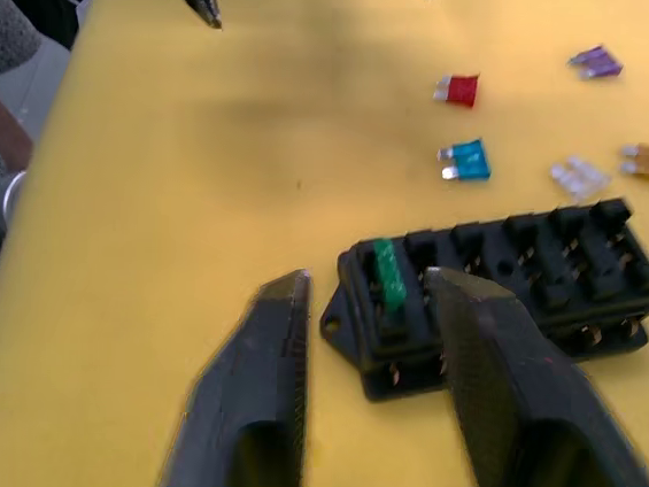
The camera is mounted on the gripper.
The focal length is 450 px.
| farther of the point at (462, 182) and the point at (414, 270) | the point at (462, 182) |
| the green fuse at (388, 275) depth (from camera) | 12.9 cm |
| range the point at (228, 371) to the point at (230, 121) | 16.6 cm |
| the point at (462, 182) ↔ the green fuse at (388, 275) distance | 8.4 cm |
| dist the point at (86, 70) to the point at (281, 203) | 13.5 cm |
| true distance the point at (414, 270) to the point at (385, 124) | 9.2 cm |
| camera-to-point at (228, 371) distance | 6.5 cm |
